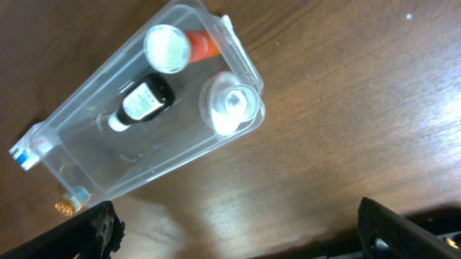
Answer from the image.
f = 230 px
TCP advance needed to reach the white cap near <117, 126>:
0.254 meters
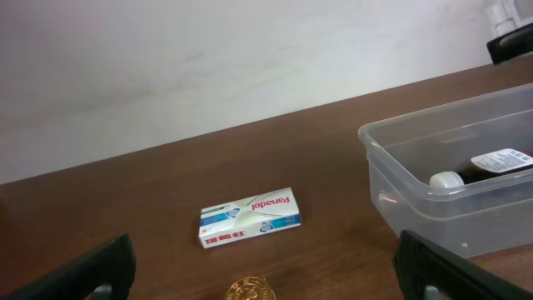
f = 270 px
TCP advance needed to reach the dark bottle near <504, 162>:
0.195 meters
